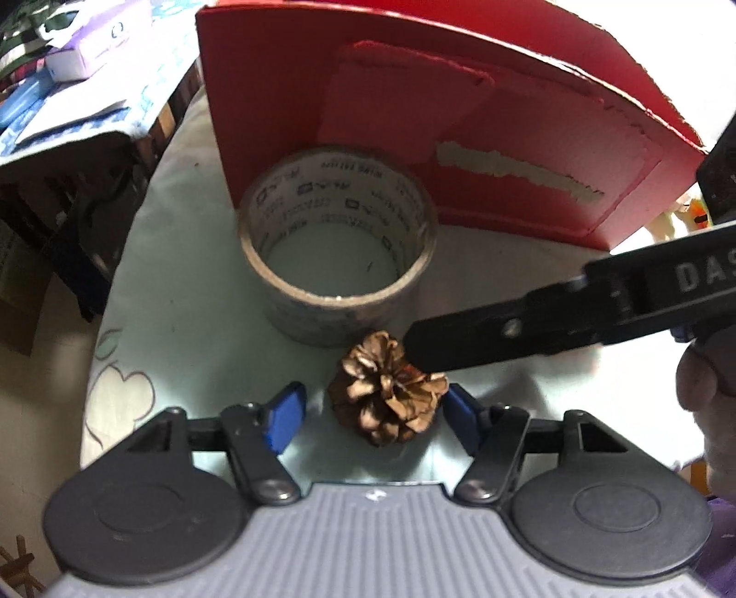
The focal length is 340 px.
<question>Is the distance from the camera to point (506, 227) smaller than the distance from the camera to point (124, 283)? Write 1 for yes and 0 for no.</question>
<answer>0</answer>
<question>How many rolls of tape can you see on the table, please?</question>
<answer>There is one roll of tape.</answer>
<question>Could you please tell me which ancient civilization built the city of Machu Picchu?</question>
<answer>Machu Picchu was built by the Inca civilization.</answer>
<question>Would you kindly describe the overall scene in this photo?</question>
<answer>A gripper with dark fingers reaches over a pale tablecloth where a few everyday items sit close together, in front of a worn red cardboard box. A long black tool or arm comes in from the right, with part of a hand visible near the edge. Another surface with a blue and white covering and assorted items is at the upper left.</answer>
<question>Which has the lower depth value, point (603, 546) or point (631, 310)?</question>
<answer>point (603, 546)</answer>
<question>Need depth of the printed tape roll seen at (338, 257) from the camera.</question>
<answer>roughly 19.3 centimetres</answer>
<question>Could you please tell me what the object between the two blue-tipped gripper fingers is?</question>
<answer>It is a small brown pine cone.</answer>
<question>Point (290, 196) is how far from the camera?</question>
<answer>roughly 16.3 centimetres</answer>
